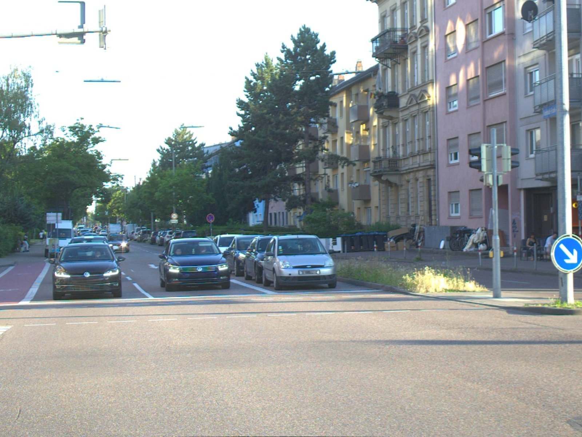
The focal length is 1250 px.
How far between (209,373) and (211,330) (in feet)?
17.0

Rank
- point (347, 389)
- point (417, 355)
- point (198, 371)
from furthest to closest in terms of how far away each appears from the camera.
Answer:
point (417, 355), point (198, 371), point (347, 389)

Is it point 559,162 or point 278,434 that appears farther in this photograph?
point 559,162

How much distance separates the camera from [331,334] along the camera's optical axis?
49.2 feet

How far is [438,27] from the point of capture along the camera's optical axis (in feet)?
233

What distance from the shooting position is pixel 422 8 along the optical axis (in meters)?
73.6

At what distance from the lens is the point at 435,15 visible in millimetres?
71370

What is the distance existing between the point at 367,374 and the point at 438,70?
201 ft

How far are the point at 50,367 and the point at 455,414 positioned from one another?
4694 millimetres

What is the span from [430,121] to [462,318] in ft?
184

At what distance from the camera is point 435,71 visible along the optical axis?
234ft

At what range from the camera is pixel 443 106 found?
232 feet

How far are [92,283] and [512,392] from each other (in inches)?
900

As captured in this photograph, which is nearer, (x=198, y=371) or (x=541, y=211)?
(x=198, y=371)

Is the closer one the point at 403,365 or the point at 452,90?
the point at 403,365

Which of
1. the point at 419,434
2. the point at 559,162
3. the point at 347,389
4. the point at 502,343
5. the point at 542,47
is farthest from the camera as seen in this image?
the point at 542,47

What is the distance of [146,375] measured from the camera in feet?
36.9

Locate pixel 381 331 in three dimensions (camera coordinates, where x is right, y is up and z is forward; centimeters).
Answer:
(112, -139, 1546)

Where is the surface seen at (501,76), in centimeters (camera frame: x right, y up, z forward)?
(1015, 680, 6022)

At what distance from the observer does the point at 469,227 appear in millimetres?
61790

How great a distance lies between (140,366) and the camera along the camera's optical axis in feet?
39.6

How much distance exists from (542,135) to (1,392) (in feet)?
159

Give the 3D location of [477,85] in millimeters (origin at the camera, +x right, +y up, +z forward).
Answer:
(9662, 6852, 64861)
